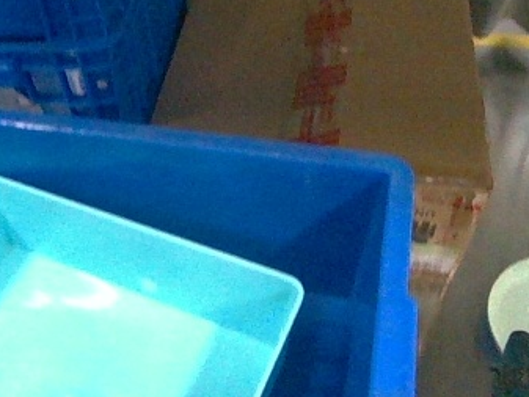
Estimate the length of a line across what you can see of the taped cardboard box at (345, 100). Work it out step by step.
True size ≈ 40.6 cm
Edges: (181, 38), (486, 154)
Size in the image = √((486 − 181)² + (154 − 38)²) = 326 px
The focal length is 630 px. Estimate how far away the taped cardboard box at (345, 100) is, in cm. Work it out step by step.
Depth = focal length × true size / size in the image = 630 × 40.6 / 326 = 78.5 cm
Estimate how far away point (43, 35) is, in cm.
62.5
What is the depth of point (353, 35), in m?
0.823
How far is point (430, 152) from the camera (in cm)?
68.7
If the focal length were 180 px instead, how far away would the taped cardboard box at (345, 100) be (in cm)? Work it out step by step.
Depth = focal length × true size / size in the image = 180 × 40.6 / 326 = 22.4 cm
